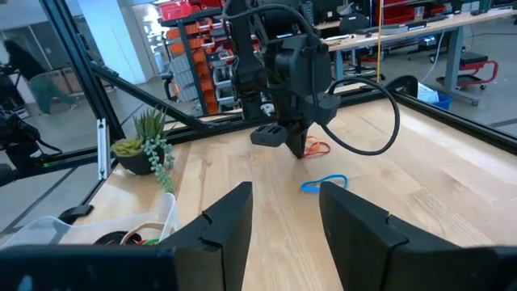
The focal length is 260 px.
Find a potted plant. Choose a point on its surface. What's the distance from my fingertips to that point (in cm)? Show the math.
Where the fingertips would meet: at (285, 191), depth ~ 10.9 cm
Potted plant: at (142, 152), depth ~ 52.0 cm
Ahead = object depth - fingertip depth = 52.0 - 10.9 = 41.1 cm
Right of the fingertips ~ -24.4 cm
Down from the fingertips ~ -0.8 cm
Total distance = sqrt(ahead**2 + right**2 + down**2) = sqrt(41.1**2 + (-24.4)**2 + (-0.8)**2) = 47.8 cm
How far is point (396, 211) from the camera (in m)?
0.334
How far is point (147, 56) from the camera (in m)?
4.802
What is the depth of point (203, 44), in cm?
213.6
